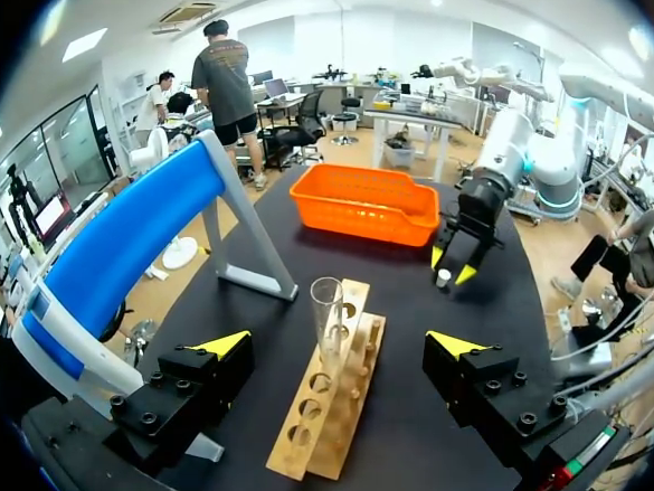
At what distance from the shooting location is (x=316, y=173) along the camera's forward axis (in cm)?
54.8

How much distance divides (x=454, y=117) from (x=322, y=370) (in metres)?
1.78

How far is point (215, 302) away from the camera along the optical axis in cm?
38.3

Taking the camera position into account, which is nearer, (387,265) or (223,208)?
(387,265)

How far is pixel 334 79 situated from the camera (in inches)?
140.77

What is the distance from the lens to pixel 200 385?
0.06 m

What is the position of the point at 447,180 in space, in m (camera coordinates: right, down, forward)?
(1.266, -0.691, 2.210)

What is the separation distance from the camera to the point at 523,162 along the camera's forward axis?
30.6 centimetres

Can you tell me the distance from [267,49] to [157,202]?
609.1 cm

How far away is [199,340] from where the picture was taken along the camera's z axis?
1.072 feet

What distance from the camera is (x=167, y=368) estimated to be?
6.4cm

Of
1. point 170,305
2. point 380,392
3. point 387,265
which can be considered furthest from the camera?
point 170,305

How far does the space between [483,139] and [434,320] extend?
4.75m

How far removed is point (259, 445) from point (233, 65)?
1.91m

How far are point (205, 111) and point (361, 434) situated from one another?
3.51 metres

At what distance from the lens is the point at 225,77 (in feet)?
4.05

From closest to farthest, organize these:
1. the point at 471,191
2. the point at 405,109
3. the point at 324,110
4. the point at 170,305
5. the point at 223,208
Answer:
the point at 471,191, the point at 170,305, the point at 405,109, the point at 223,208, the point at 324,110

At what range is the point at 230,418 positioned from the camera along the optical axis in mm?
238

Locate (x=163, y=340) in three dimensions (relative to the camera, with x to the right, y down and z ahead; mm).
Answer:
(-290, 165, 321)

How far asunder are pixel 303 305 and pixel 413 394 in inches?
8.49

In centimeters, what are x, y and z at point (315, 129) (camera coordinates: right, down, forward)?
(-12.0, -116.9, 218.6)

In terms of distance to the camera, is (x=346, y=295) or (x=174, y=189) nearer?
(x=174, y=189)

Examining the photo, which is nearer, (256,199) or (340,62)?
(256,199)
